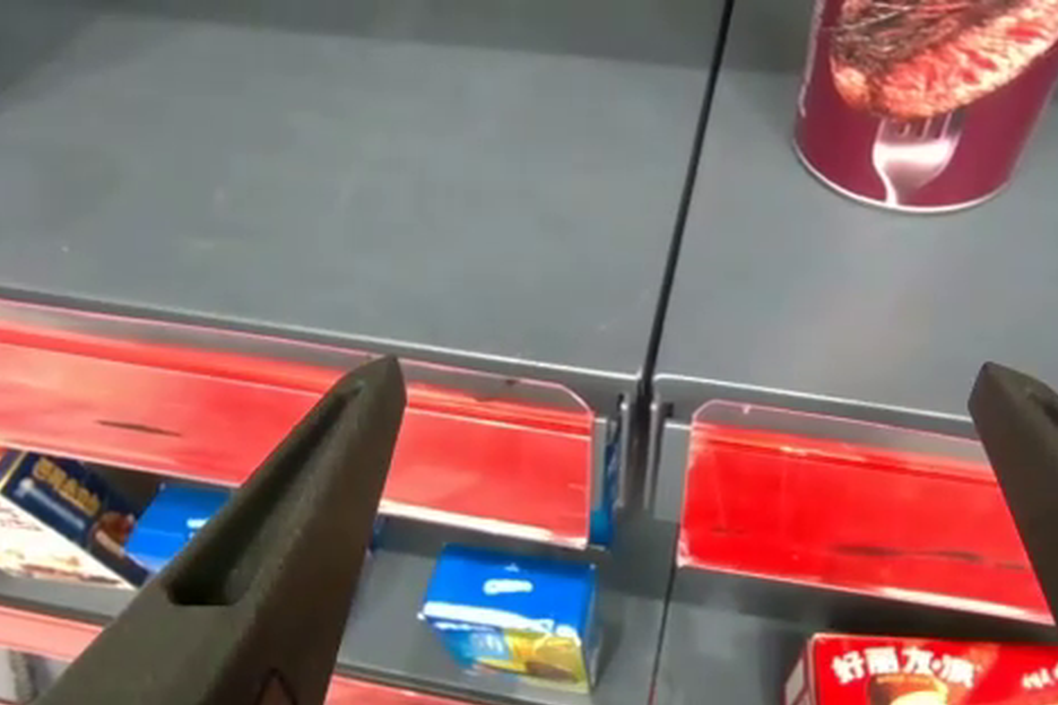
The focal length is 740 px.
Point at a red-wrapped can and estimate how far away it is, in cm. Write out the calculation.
Position in the image: (932, 71)
Opposite edges: (799, 106), (1045, 106)
Span in pixels = 1045 − 799 = 246 px
Physical span ≈ 6.8 cm
Depth = focal length × physical span / span in pixels = 740 × 6.8 / 246 = 20.5 cm
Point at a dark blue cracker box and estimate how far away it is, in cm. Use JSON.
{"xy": [23, 509], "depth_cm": 48.9}
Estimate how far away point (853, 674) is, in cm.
45.5
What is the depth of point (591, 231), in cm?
22.0
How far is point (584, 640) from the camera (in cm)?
47.8
